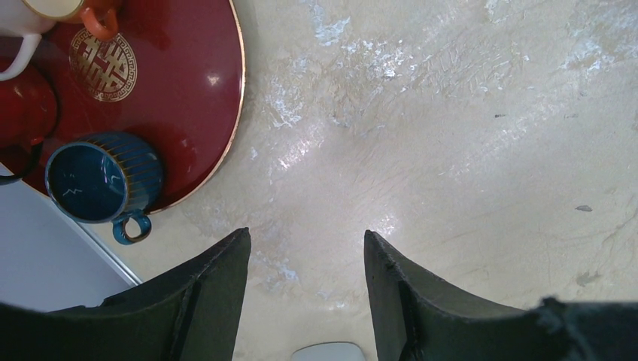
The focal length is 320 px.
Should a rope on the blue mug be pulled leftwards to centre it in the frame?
no
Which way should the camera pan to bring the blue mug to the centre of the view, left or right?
left
